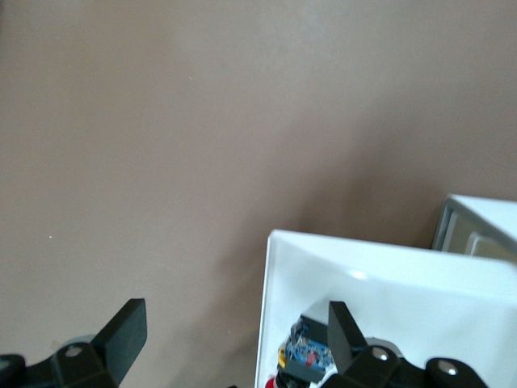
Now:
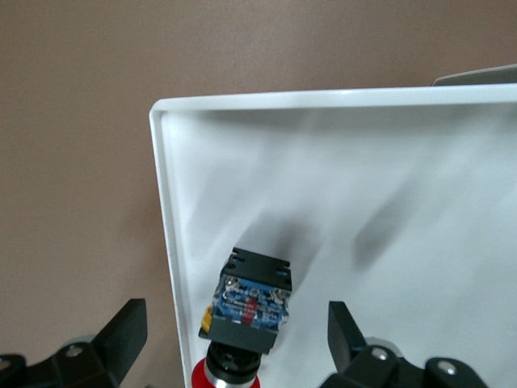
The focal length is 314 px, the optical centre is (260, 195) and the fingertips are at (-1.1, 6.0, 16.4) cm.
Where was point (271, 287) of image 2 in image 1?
[326, 346]
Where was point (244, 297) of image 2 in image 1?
[310, 350]
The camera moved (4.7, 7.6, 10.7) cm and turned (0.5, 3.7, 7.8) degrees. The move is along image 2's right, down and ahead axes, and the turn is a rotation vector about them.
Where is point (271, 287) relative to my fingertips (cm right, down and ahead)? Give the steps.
Same point in image 1: (326, 346)
Lens distortion: small
Corrected for the turn = (326, 346) rotated by (-0.5, -3.7, -7.8) degrees = (325, 338)
Disparity in x = 325 - 271 = 54 px
Pixels from centre = 325 - 260 = 65 px
Depth = (focal length * move right - pixels from centre * move ahead) / disparity = (314 * 4.7 - 65 * 10.7) / 54 = (1475.8 - 695.5) / 54 = 780.3 / 54 = 14.4 cm
Right of the camera = (x - centre x) * depth / focal length = (271 - 260) * 14.4 / 314 = 0.5 cm
Down from the camera = (y - centre y) * depth / focal length = (287 - 195) * 14.4 / 314 = 4.2 cm
From the fingertips = (right, down, depth) - fingertips = (0.5, 4.2, 14.4) - (-1.1, 6.0, 16.4) = (1.6, -1.8, -2.0) cm
Would closing now pinch that exact spot? no
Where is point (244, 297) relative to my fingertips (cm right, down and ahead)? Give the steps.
Same point in image 1: (310, 350)
Lens distortion: small
Corrected for the turn = (310, 350) rotated by (-0.5, -3.7, -7.8) degrees = (310, 345)
Disparity in x = 310 - 244 = 66 px
Pixels from centre = 310 - 260 = 50 px
Depth = (focal length * move right - pixels from centre * move ahead) / disparity = (314 * 4.7 - 50 * 10.7) / 66 = (1475.8 - 535) / 66 = 940.8 / 66 = 14.3 cm
Right of the camera = (x - centre x) * depth / focal length = (244 - 260) * 14.3 / 314 = -0.7 cm
Down from the camera = (y - centre y) * depth / focal length = (297 - 195) * 14.3 / 314 = 4.6 cm
From the fingertips = (right, down, depth) - fingertips = (-0.7, 4.6, 14.3) - (-1.1, 6.0, 16.4) = (0.4, -1.4, -2.1) cm
Would closing now pinch that exact spot? maybe
